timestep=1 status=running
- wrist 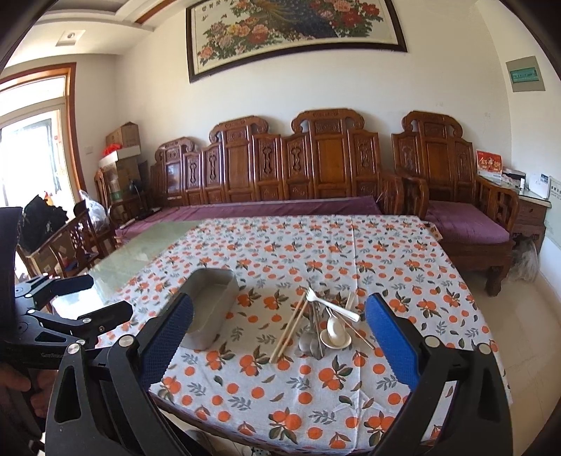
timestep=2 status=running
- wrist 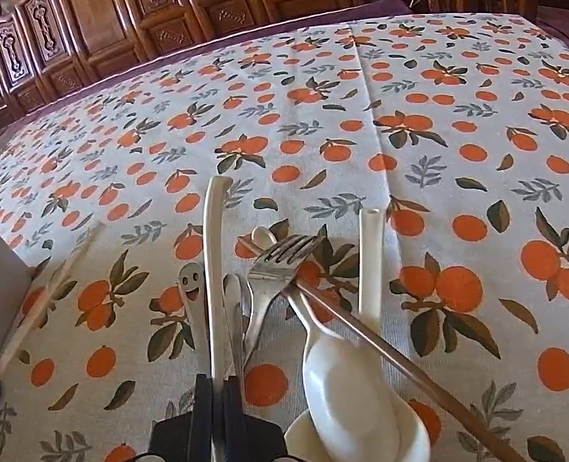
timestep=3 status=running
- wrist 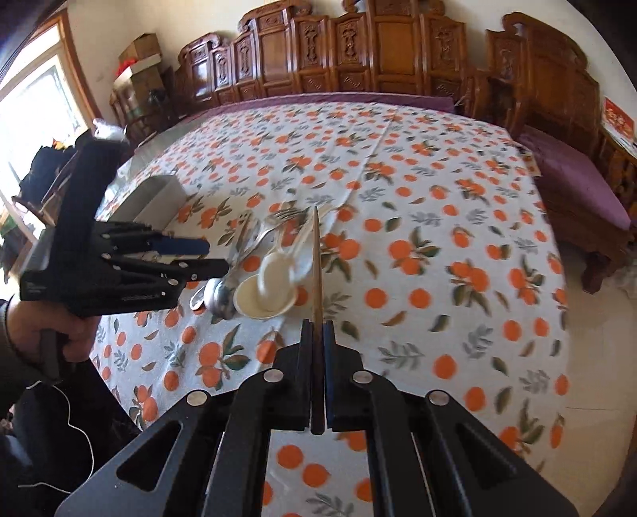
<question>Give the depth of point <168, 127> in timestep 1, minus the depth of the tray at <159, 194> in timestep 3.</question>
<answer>1.396 meters</answer>
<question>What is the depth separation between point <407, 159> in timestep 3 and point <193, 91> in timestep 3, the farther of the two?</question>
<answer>1.057 meters</answer>
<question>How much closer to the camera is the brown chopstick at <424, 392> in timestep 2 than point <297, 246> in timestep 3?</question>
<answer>0.121 meters</answer>
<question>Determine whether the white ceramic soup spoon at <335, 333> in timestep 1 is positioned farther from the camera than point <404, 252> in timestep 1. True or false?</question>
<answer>False</answer>
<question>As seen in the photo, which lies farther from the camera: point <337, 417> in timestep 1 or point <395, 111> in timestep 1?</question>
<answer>Point <395, 111> in timestep 1</answer>
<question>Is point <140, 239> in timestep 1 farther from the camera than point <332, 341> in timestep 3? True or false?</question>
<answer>True</answer>
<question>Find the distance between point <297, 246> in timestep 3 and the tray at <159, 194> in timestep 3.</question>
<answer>0.256 meters</answer>
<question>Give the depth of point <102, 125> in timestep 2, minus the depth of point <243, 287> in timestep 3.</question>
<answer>0.276 meters</answer>
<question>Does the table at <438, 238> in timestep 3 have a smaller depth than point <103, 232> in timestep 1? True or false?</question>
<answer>True</answer>
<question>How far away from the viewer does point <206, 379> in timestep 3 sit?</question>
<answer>0.194 meters</answer>
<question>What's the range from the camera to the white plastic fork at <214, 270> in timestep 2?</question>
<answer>0.142 meters</answer>
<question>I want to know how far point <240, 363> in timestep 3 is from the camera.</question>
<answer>0.201 meters</answer>
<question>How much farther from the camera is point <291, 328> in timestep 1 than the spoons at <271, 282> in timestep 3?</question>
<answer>0.173 meters</answer>
